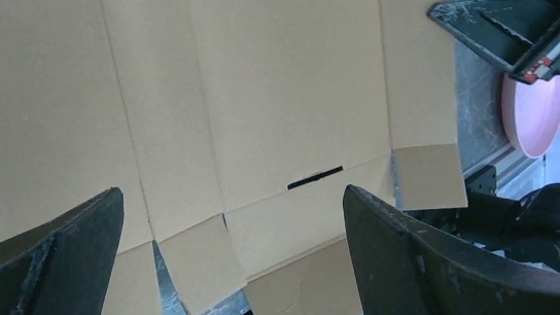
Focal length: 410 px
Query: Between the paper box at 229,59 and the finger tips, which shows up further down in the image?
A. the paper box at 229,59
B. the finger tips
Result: B. the finger tips
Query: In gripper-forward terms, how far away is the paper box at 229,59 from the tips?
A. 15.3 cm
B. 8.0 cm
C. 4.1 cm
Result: A. 15.3 cm
